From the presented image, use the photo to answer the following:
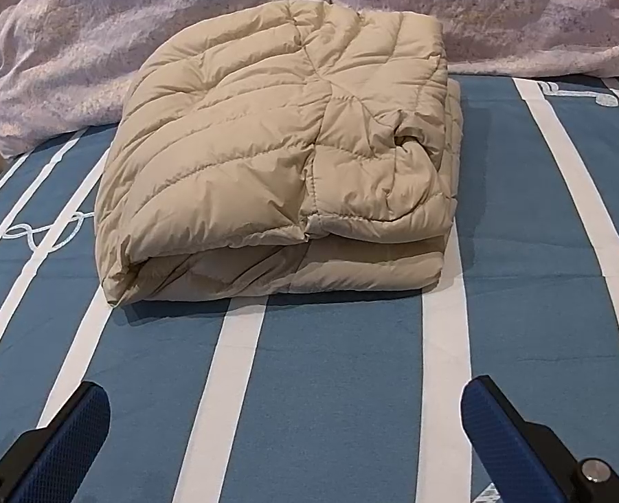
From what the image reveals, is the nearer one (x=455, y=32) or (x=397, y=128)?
(x=397, y=128)

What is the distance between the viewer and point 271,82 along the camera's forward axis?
1.050 ft

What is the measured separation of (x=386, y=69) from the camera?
30.5cm

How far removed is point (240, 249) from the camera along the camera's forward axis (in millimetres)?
268

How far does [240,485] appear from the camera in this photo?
20.1cm

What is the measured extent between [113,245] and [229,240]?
0.360 ft

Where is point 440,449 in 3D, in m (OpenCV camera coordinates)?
(0.068, 0.101, 0.194)

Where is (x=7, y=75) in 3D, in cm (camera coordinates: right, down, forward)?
(-51.6, -31.1, 55.0)

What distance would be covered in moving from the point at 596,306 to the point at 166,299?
0.969 feet

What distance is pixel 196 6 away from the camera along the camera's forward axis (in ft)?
1.553

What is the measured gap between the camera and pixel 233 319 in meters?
0.281

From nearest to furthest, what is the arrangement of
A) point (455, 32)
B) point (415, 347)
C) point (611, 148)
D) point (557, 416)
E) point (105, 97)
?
point (557, 416)
point (415, 347)
point (611, 148)
point (455, 32)
point (105, 97)

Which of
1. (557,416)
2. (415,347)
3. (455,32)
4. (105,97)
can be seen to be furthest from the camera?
(105,97)

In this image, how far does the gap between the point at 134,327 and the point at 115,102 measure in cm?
40.6

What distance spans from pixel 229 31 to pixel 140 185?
18.7cm

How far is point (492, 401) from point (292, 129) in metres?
0.214

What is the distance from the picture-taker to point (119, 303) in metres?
0.282

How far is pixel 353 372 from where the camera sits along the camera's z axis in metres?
0.237

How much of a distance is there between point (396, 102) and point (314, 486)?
9.47 inches

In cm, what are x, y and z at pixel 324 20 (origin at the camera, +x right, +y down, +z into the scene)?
(1.7, -21.8, 35.8)

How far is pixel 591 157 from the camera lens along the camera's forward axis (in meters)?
0.319

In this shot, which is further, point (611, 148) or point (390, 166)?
point (611, 148)

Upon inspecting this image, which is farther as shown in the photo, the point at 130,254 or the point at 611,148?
the point at 611,148
